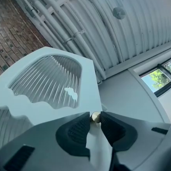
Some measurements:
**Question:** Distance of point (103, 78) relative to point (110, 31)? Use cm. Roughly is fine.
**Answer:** 107

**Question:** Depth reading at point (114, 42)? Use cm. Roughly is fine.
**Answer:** 102

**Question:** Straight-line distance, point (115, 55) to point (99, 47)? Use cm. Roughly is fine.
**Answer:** 48

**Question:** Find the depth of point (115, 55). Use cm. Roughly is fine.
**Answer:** 126

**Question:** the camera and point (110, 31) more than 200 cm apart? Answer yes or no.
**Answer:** No

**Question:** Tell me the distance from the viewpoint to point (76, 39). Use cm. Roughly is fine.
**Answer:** 102

